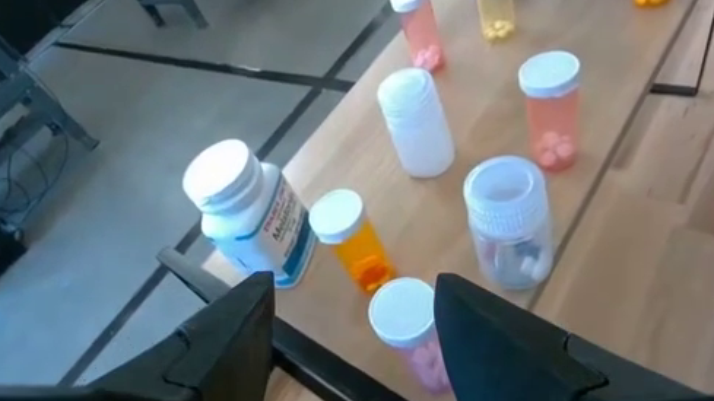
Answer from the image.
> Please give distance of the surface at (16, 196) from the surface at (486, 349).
333.2 cm
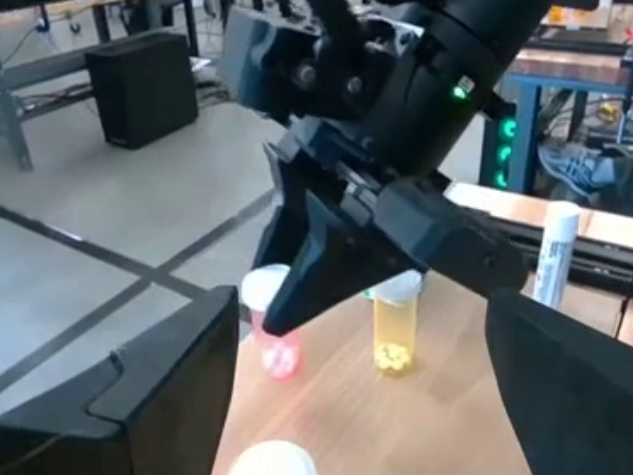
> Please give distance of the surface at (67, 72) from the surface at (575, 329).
382.8 cm
